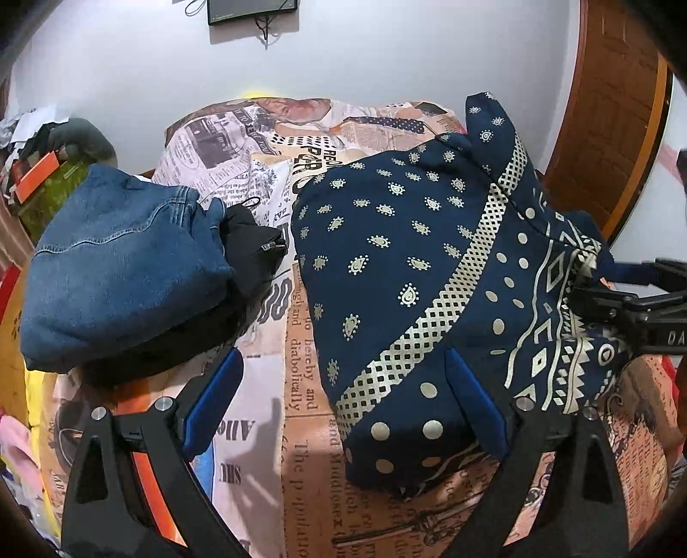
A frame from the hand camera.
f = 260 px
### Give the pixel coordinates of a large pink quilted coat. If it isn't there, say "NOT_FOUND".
NOT_FOUND

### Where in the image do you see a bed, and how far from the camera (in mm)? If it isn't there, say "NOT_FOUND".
(296, 352), 191 mm

